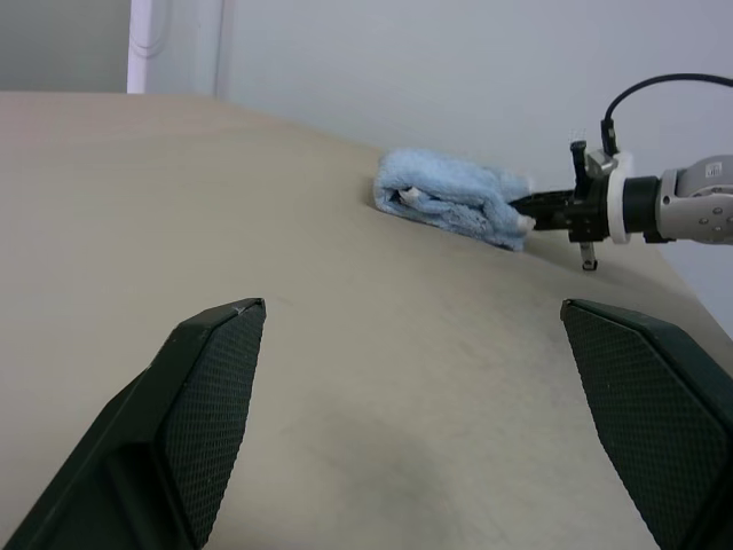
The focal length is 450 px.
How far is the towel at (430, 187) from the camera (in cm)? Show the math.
Actual size ~ 14.3 cm
Opposite edges: (377, 172), (525, 216)
Apparent size = sqrt((525 - 377)**2 + (216 - 172)**2) = 154 px
Depth = focal length * actual size / apparent size = 450 * 14.3 / 154 = 41.8 cm
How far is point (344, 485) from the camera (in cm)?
14.8
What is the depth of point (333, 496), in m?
0.143
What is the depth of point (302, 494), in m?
0.141
